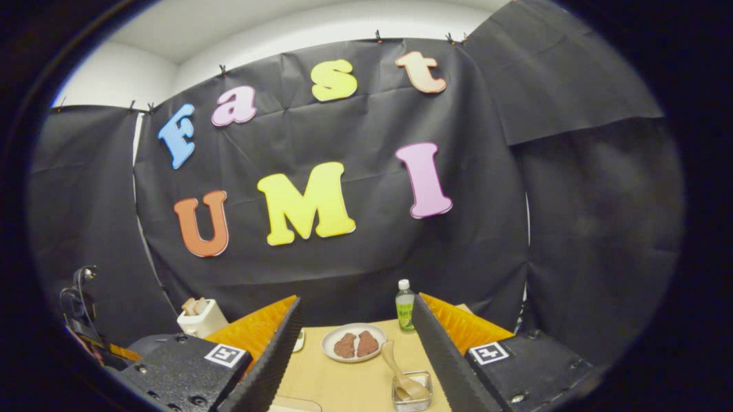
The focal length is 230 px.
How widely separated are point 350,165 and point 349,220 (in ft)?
0.829

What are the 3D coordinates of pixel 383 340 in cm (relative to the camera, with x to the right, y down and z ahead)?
(6.0, 46.3, 56.0)

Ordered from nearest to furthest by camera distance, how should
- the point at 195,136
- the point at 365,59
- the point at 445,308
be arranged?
the point at 445,308 → the point at 195,136 → the point at 365,59

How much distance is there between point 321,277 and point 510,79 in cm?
131.3

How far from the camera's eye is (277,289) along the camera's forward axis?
82.5 cm

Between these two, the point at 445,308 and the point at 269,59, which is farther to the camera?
the point at 269,59

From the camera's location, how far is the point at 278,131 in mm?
875

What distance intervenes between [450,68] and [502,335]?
123.9 centimetres

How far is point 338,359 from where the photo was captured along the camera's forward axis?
490 millimetres

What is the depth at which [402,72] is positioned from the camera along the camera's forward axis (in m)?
0.896

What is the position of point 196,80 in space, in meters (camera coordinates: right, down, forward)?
(-1.035, -0.922, 0.852)

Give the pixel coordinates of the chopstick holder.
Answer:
(412,406)

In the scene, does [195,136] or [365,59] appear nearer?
[195,136]

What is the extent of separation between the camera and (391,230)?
85.0 cm

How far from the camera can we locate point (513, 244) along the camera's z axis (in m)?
0.822

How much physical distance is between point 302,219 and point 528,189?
0.981m

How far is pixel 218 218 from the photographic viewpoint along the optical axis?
817mm

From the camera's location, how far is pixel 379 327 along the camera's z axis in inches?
26.03
